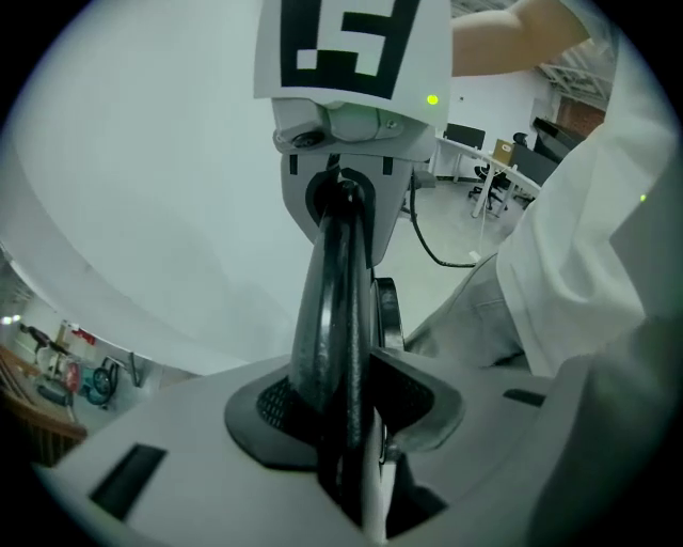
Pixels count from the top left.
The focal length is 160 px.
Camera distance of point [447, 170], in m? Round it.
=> 2.2
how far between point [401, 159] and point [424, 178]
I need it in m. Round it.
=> 2.7
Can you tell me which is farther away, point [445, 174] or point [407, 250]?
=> point [445, 174]
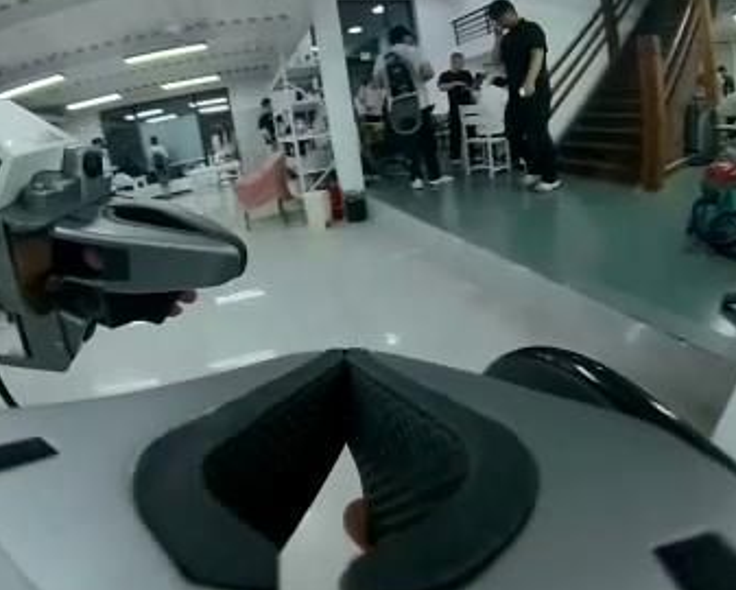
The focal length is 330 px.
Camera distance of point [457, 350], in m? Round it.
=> 1.7
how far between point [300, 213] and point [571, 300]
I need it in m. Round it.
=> 3.6
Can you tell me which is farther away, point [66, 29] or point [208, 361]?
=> point [66, 29]
